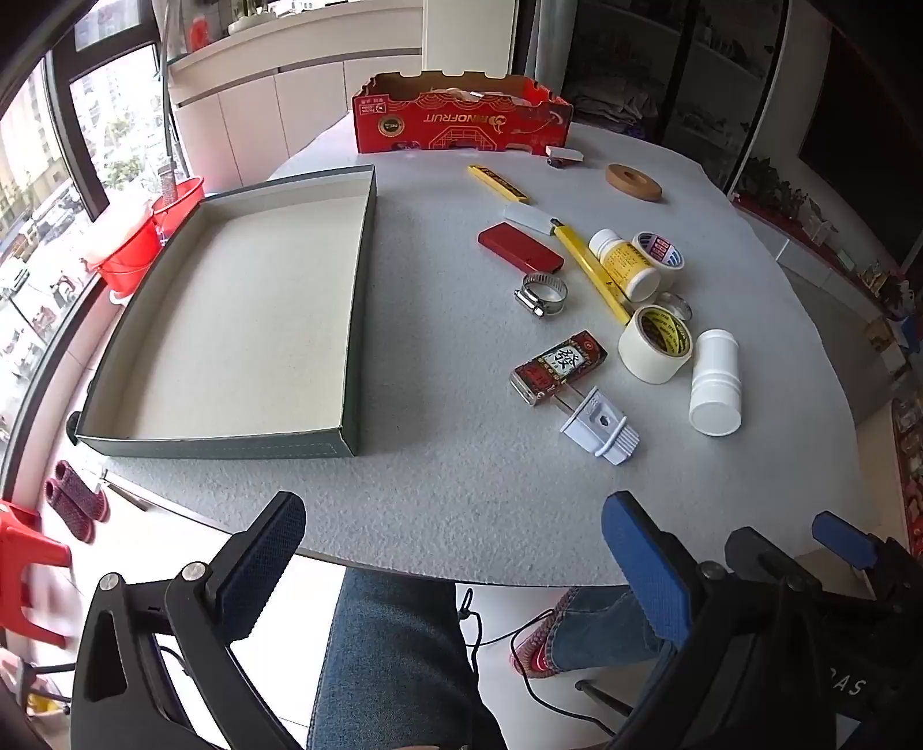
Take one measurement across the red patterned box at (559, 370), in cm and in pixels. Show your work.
True size: about 2.4 cm
Opposite edges: (548, 349), (567, 383)
Apparent size = sqrt((567 - 548)^2 + (383 - 349)^2) = 39 px
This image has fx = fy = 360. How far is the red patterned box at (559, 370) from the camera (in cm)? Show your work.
Depth = focal length * true size / apparent size = 360 * 2.4 / 39 = 22.2 cm
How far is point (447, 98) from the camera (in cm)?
33.2
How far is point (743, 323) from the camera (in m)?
0.262
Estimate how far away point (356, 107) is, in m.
0.330
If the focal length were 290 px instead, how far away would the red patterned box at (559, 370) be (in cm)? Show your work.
Depth = focal length * true size / apparent size = 290 * 2.4 / 39 = 17.8 cm
